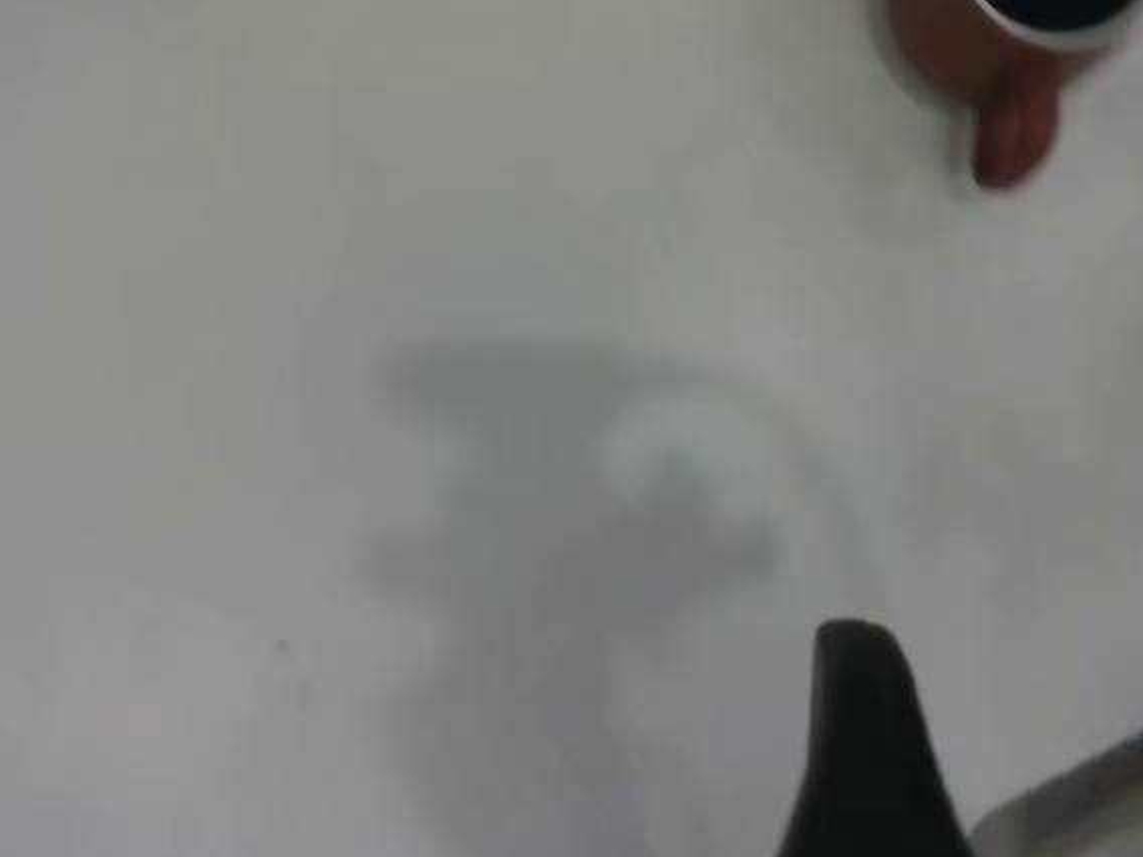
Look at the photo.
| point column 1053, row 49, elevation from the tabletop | 3.1 in |
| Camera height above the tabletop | 21.0 in |
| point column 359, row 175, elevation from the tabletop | 0.0 in |
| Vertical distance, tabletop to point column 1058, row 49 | 3.2 in |
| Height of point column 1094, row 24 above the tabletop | 2.9 in |
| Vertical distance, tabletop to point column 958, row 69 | 1.6 in |
